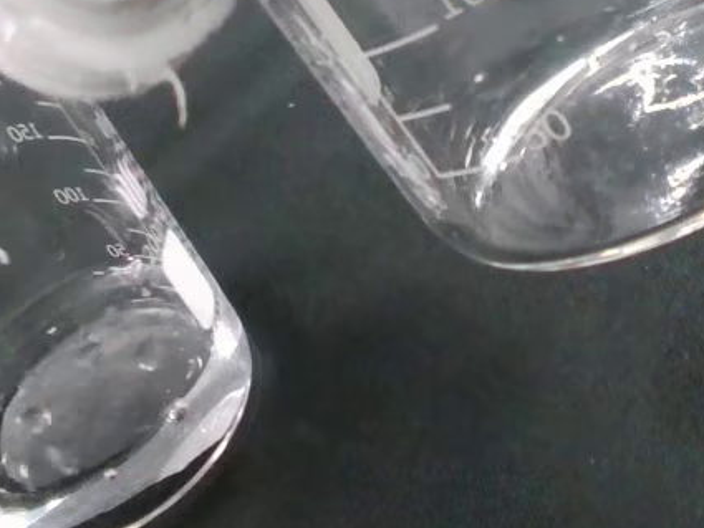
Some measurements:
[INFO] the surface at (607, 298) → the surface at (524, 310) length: 1.6 centimeters
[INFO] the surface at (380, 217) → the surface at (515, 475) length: 7.7 centimeters
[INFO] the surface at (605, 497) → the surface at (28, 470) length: 10.1 centimeters
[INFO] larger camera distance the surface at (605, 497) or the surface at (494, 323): the surface at (494, 323)
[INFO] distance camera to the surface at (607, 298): 19.2 centimeters
